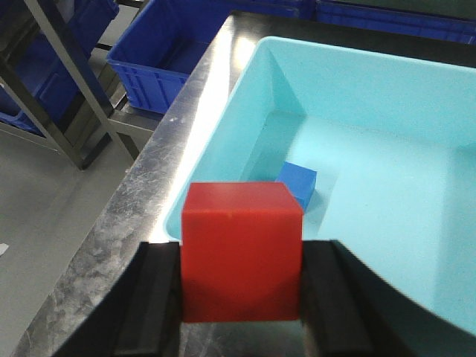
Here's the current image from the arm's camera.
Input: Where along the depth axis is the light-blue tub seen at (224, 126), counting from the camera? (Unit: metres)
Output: 0.335 m.
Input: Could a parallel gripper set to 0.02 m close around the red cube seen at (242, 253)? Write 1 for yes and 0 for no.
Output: 0
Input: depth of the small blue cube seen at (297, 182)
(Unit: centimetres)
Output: Its depth is about 35.3 cm.
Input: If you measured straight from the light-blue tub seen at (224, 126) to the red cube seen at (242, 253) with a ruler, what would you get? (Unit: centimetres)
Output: Best guess: 24.1 cm.
